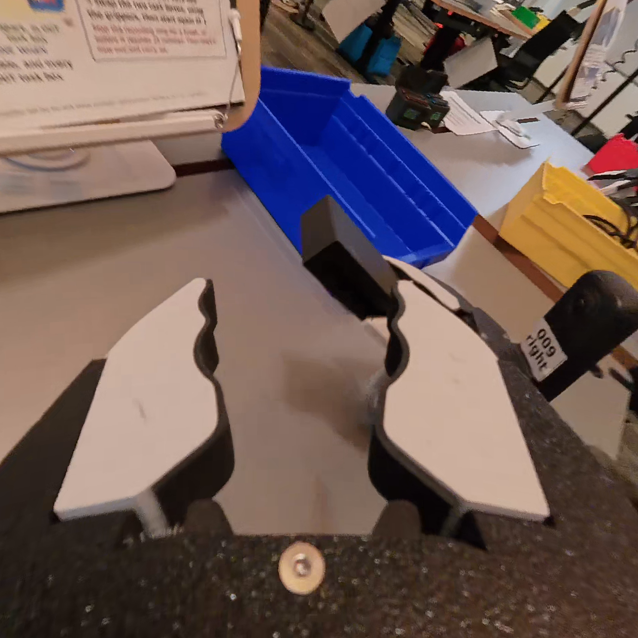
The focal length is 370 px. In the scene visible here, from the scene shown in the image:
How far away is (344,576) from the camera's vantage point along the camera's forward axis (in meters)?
0.05

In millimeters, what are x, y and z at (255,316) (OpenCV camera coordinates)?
(-64, -3, 364)

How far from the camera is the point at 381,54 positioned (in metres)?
3.04

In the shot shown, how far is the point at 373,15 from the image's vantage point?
312.2 cm

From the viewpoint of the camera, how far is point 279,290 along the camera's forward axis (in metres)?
0.40

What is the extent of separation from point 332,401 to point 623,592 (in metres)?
0.30

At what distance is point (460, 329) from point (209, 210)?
376 millimetres

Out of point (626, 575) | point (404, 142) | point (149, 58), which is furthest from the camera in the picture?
point (404, 142)

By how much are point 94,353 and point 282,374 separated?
0.15m

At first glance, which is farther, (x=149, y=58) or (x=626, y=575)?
(x=149, y=58)

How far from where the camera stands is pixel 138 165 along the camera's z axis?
40.3 cm

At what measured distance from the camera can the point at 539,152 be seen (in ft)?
3.81

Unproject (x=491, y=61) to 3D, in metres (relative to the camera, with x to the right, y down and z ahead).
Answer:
(1.581, -2.385, 3.472)

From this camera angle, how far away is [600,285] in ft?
0.80

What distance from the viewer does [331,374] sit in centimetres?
36.4

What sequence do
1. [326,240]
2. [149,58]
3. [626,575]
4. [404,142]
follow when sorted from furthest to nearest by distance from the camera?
[404,142], [149,58], [326,240], [626,575]

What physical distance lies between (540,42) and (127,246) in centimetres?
446.6

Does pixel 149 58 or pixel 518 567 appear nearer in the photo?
pixel 518 567

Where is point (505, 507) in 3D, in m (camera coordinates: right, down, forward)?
(0.030, 0.030, 0.062)

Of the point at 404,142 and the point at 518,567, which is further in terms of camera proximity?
the point at 404,142

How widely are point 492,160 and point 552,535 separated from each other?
1.03 m

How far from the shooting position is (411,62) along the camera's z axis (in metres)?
3.91

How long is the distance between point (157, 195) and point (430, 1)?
3418 mm
